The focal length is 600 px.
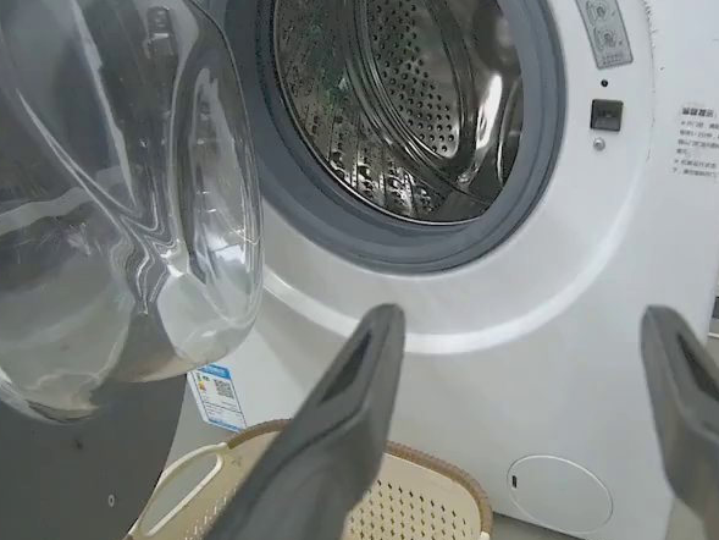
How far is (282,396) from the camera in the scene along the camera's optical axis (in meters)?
0.738

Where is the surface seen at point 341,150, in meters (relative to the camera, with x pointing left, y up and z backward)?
(0.018, 0.137, -0.715)

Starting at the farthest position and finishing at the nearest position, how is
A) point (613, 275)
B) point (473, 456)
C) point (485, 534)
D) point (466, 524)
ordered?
point (473, 456)
point (466, 524)
point (485, 534)
point (613, 275)

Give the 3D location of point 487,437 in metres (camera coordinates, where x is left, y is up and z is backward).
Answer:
(-0.128, -0.170, -0.594)

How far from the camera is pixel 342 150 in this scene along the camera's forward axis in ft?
2.363

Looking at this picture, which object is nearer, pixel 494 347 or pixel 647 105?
pixel 647 105

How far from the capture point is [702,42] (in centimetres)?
33.4

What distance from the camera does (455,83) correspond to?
845 millimetres

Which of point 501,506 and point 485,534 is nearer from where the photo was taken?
point 485,534

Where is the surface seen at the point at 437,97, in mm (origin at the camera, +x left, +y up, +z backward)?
(-113, 250, -868)

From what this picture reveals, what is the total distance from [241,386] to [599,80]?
55.6cm

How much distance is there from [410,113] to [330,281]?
37.7 centimetres

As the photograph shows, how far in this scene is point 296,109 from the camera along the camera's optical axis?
662 millimetres

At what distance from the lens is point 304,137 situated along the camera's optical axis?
667 mm

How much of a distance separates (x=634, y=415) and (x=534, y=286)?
0.145 meters

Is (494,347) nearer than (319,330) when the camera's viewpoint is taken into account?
Yes

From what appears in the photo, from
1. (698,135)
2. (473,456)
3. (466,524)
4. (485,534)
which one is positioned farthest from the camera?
(473,456)

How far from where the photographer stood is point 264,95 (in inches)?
24.87

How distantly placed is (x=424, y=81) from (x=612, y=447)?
576mm

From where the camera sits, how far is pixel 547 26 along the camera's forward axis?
40.2 centimetres

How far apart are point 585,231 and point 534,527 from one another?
1.276 feet

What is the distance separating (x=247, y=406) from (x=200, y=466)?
0.169 meters

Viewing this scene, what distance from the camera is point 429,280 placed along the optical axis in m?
0.563
